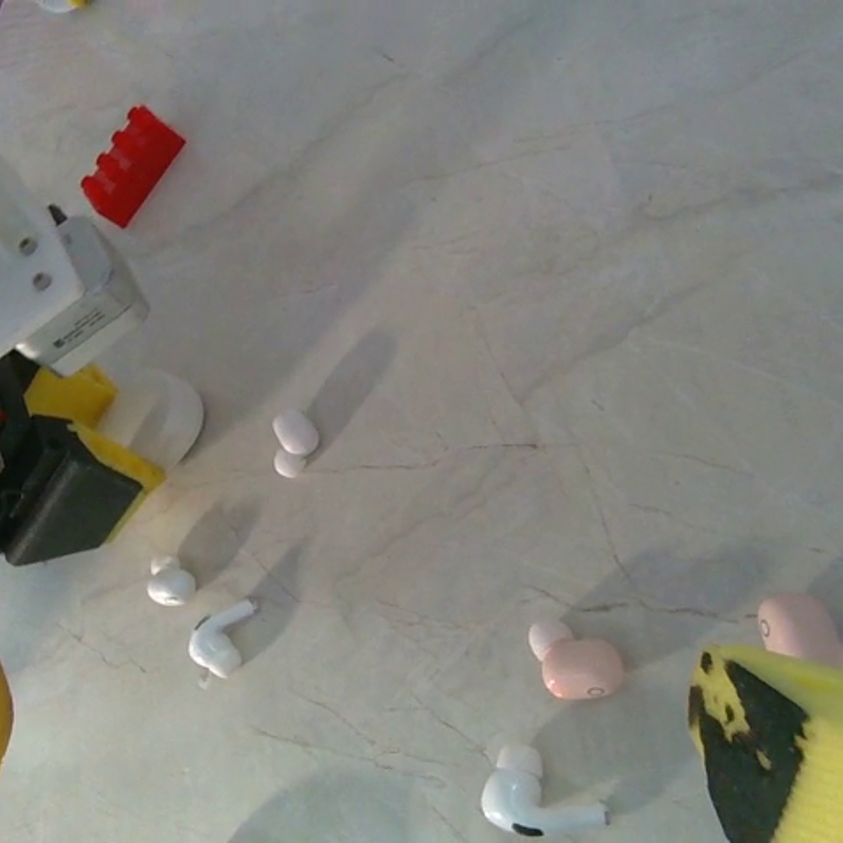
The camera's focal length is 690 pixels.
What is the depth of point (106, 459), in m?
0.27
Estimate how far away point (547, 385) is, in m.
0.23
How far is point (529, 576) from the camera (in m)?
0.21
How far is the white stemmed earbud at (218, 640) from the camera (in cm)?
25.0
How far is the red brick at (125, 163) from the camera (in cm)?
39.9
